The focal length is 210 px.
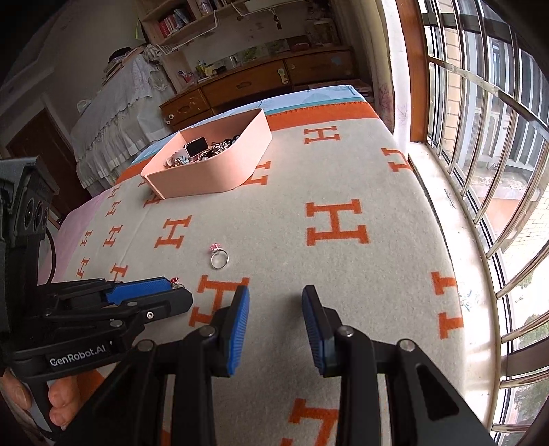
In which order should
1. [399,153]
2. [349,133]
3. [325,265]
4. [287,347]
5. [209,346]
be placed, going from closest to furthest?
1. [209,346]
2. [287,347]
3. [325,265]
4. [399,153]
5. [349,133]

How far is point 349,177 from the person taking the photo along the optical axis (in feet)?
0.601

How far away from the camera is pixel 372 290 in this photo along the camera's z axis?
119 mm

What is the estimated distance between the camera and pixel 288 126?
0.289 metres

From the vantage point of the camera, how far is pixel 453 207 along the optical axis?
490 millimetres

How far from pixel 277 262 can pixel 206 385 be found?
109 mm

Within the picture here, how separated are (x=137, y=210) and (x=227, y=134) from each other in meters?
0.194

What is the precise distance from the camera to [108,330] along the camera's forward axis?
0.223ft

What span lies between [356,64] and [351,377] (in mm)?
1152

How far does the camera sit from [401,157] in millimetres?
179

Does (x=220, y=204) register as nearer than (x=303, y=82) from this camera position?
Yes

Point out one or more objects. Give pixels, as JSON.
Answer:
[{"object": "red-stoned ring", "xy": [176, 282]}]

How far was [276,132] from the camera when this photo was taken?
285 mm

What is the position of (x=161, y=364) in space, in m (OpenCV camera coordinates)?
(-0.043, 0.049, 0.060)

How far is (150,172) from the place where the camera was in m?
0.273

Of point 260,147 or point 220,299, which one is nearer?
point 220,299

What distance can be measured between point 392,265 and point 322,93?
0.404 meters

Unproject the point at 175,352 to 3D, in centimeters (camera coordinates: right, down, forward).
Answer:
(-3.9, 4.6, 6.7)
